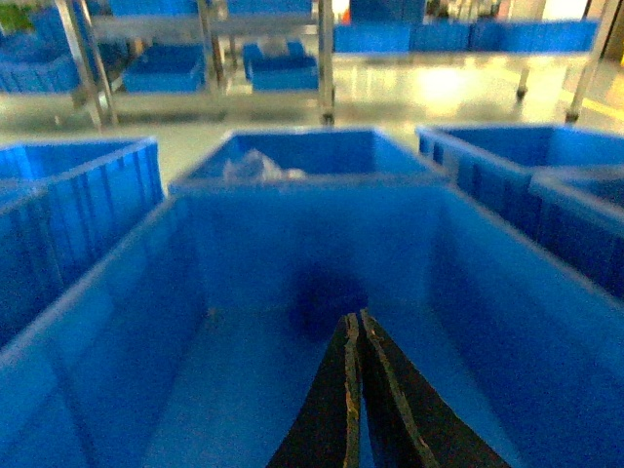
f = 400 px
- How far am I from the blue bin near [178, 358], measured at the fingertips in inches?
- 13.8 inches
